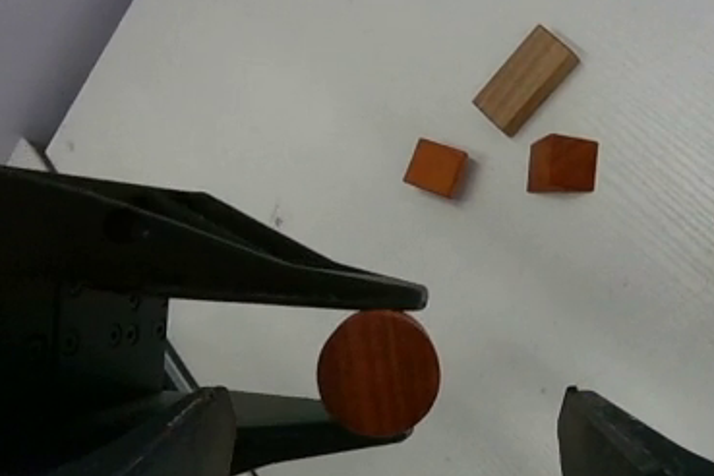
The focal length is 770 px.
Is the width of the round reddish-brown cylinder block located at (380, 372) under 1.2 cm?
No.
Is the width of the red-brown block located at (560, 165) too great for fingers that open to 2 cm?
Yes.
To get to the round reddish-brown cylinder block located at (380, 372) in this view, which way must the red-brown block located at (560, 165) slide, left or right?
Left.
depth relative to the camera, the round reddish-brown cylinder block located at (380, 372) vs the red-brown block located at (560, 165): farther or closer?
Closer.
